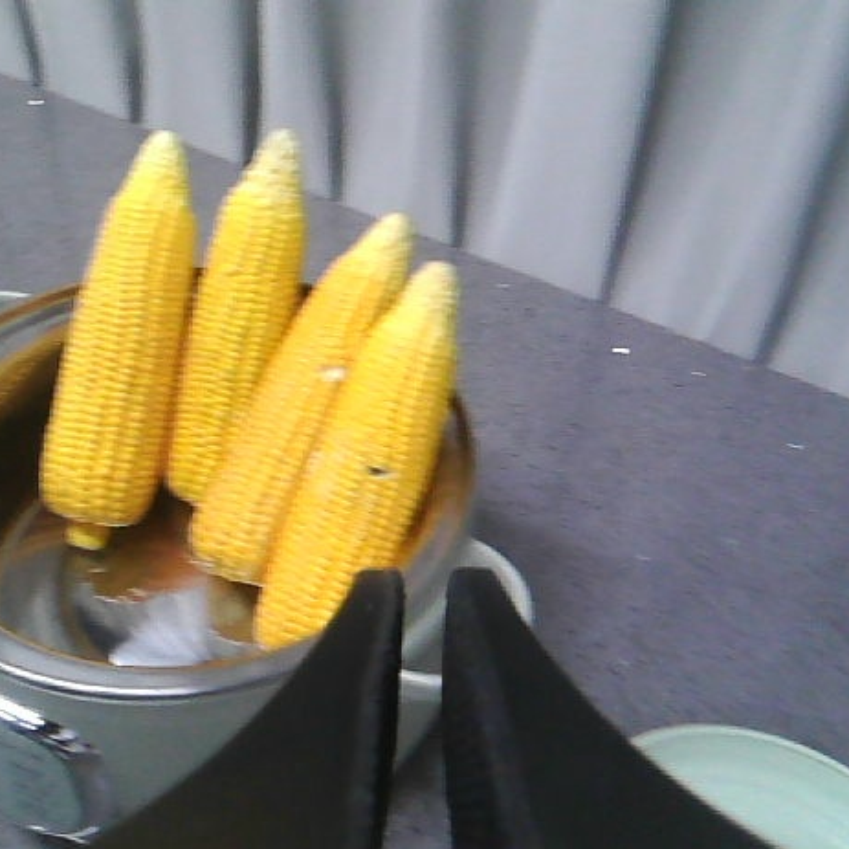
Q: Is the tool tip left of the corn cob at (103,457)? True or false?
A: false
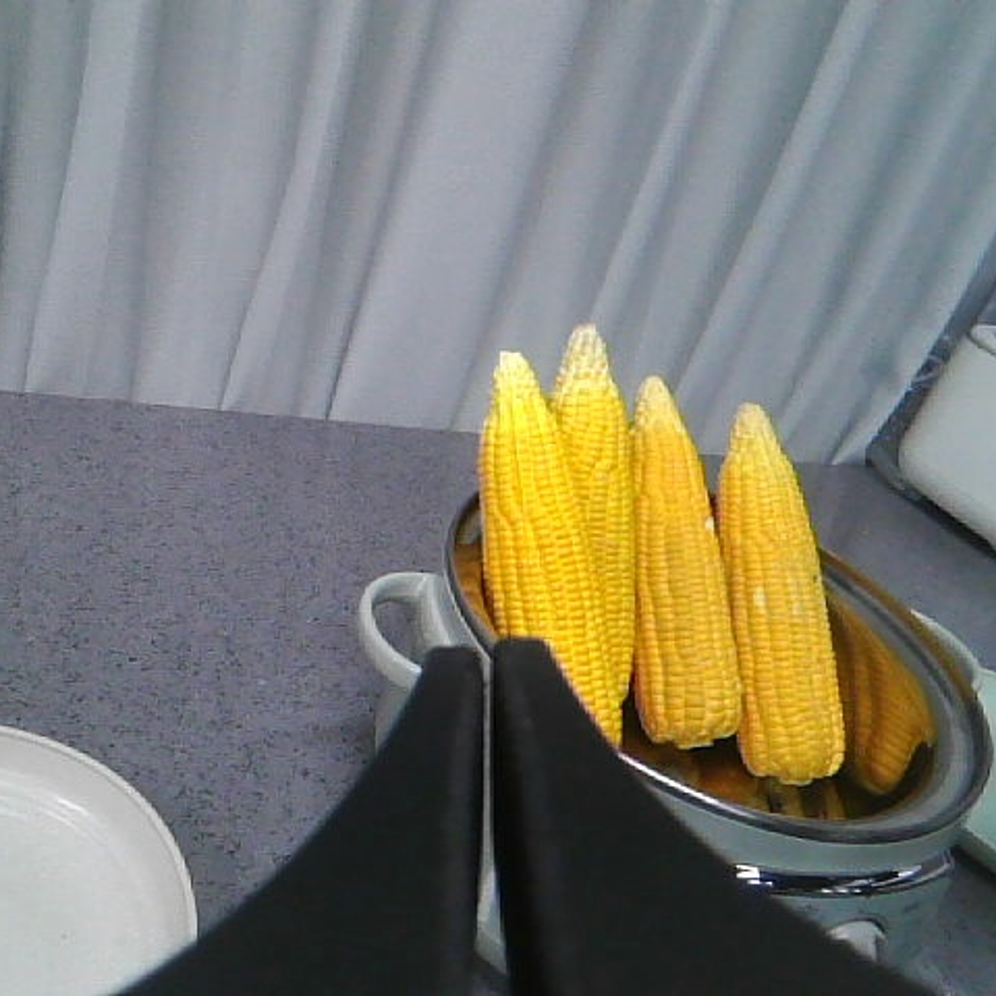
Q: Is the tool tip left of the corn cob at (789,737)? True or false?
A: true
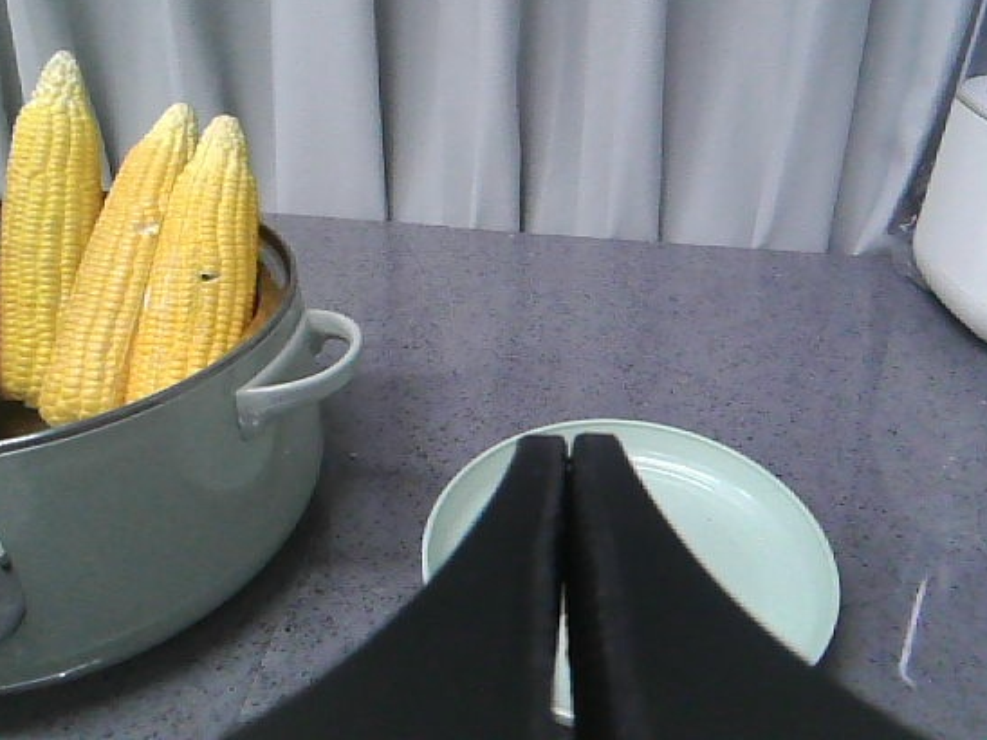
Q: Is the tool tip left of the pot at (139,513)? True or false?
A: false
